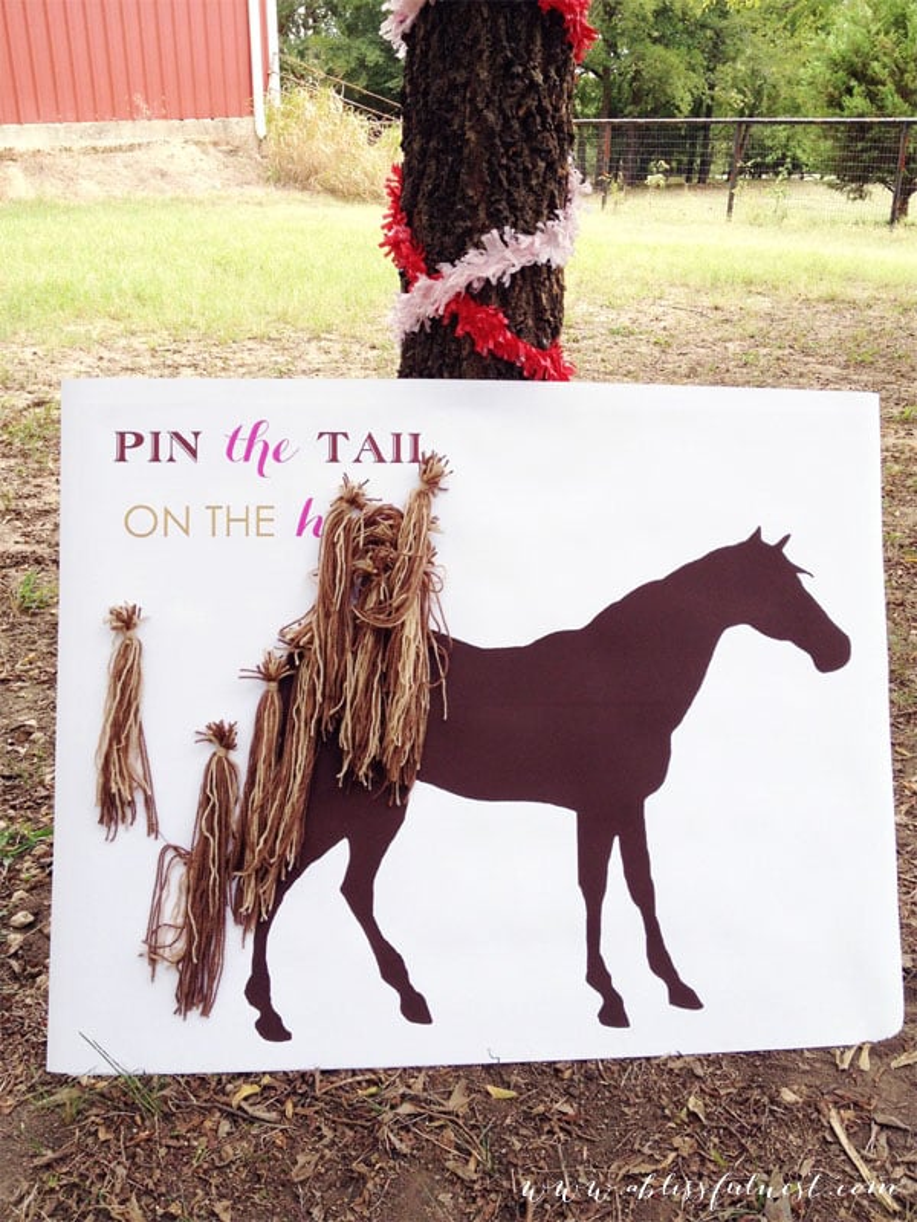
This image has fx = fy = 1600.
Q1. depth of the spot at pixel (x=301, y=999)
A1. 6.1 ft

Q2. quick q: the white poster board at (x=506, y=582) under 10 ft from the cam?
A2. yes

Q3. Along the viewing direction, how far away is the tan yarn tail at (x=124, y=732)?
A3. 6.0 ft

